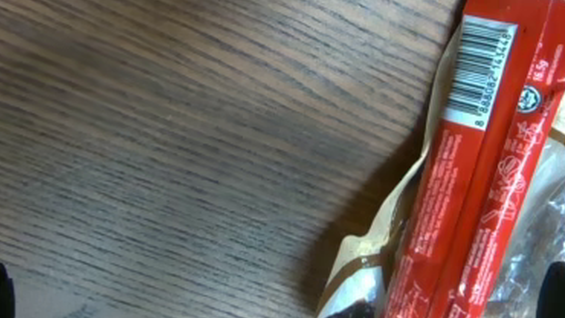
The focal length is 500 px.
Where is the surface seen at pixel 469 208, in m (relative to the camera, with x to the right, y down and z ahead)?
(0.056, 0.015, 0.153)

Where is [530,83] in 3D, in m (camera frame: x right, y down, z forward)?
(0.071, -0.022, 0.143)

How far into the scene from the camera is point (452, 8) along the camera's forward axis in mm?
156

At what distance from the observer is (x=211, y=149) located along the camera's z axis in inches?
6.52

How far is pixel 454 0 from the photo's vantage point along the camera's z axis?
0.510 ft

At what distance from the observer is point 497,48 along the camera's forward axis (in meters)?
0.15

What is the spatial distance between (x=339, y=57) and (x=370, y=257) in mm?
69

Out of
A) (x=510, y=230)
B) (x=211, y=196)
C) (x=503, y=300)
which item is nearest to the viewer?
(x=503, y=300)

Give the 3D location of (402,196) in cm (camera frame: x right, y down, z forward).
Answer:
(4.0, 1.2, 16.8)

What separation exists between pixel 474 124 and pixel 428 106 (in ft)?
0.07

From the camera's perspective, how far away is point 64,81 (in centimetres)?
15.4

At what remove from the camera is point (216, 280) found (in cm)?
18.3

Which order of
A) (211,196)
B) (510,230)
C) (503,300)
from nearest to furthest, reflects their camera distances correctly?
(503,300) → (510,230) → (211,196)

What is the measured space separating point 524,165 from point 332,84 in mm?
62

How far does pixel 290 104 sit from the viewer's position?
0.16m

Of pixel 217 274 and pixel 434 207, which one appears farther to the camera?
pixel 217 274

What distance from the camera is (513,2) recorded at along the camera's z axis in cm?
14.5

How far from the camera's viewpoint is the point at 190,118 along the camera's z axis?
0.16 meters

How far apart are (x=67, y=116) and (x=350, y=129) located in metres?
0.09

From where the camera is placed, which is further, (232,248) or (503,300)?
(232,248)

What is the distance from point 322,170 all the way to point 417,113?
37 mm

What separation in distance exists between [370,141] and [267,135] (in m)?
0.04

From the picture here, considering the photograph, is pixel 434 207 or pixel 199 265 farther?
pixel 199 265
